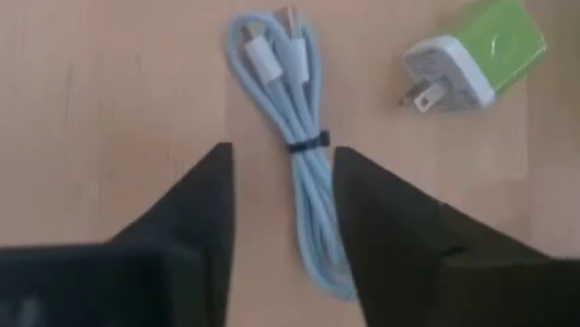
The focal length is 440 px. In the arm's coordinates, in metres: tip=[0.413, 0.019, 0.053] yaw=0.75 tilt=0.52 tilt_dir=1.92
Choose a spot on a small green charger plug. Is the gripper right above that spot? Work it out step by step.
Small green charger plug: at (466, 63)
Where the gripper would land: (236, 166)
Gap right in the image ~ 0.080 m
Gap up in the image ~ 0.038 m
Image right, in the arm's axes = (cos(yaw), sin(yaw)) = (cos(0.75), sin(0.75)) = (0.732, 0.682)
Image up, in the arm's axes = (-sin(yaw), cos(yaw)) = (-0.682, 0.732)
Move = gap right * image right + gap up * image up = 0.080 * (0.732, 0.682) + 0.038 * (-0.682, 0.732) = (0.033, 0.082) m
Target = tip + move = (0.413, 0.019) + (0.033, 0.082) = (0.446, 0.101) m
Distance to move = sqrt(0.033**2 + 0.082**2) = 0.088 m
Lined up (within 0.02 m)? 0.088 >= 0.02, so no
